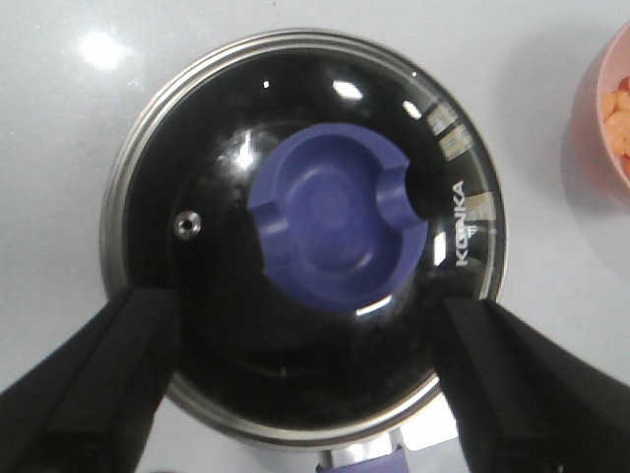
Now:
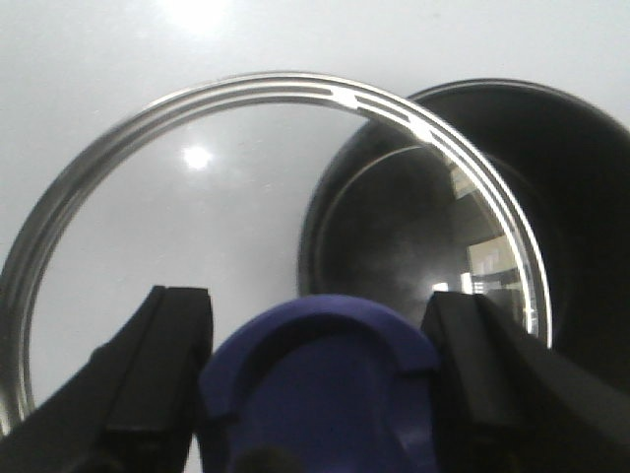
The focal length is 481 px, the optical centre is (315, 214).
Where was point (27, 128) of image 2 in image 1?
out of view
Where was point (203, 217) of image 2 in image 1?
[48, 213]
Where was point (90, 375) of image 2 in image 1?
on the gripper
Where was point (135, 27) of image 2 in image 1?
out of view
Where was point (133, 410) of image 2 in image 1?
on the gripper
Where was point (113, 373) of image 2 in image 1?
on the gripper
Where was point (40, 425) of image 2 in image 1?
on the gripper
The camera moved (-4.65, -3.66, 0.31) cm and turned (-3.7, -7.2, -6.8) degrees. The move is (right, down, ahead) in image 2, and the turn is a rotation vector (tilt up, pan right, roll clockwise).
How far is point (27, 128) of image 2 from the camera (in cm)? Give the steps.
Same point in image 1: out of view, so can't triangulate
Depth by eye ≈ 28.7 cm
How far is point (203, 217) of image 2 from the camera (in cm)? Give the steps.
Same point in image 1: (48, 213)
Lens distortion: small
Corrected for the turn = (48, 213) rotated by (3.7, 7.2, 6.8) degrees = (125, 156)
Parallax in x = 125 - 203 = -78 px
Pixels from centre = 125 - 315 = -190 px
Depth = (focal length × move right - pixels from centre × move ahead) / parallax = (481 × (-4.65) - (-190) × 0.31) / (-78) = (-2236.65 - (-58.9)) / (-78) = -2177.75 / (-78) = 27.9 cm
